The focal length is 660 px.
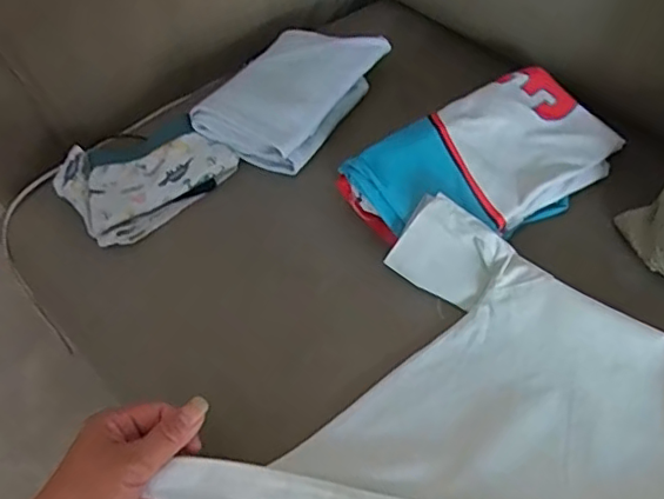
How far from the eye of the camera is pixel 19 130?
2.166ft

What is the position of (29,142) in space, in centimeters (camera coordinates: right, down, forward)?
(-31.0, -10.9, 67.6)

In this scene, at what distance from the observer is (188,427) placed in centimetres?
42.5

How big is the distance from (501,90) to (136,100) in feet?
1.292

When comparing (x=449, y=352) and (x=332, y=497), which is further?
(x=449, y=352)

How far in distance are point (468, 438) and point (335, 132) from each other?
342mm

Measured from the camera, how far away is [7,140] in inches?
26.16

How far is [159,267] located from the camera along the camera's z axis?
0.632 metres

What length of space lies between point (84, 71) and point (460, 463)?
0.516m

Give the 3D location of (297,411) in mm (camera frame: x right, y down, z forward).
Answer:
(-27, 127, 515)

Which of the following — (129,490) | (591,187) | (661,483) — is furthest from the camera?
(591,187)

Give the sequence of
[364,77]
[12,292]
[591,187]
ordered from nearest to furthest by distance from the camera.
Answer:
[591,187] → [364,77] → [12,292]

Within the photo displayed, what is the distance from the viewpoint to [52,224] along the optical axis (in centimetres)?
65.1

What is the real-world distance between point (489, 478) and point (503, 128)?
334 mm

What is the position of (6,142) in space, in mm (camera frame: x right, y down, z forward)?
(-330, -108, 667)

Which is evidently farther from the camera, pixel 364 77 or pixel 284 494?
pixel 364 77

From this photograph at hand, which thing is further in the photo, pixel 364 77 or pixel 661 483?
pixel 364 77

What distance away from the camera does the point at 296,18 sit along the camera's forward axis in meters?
0.817

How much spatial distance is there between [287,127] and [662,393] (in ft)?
1.306

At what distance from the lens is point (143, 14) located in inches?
26.73

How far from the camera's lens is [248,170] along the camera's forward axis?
67.3 centimetres

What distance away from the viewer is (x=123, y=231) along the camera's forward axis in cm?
61.8

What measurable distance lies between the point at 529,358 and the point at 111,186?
40.7 centimetres
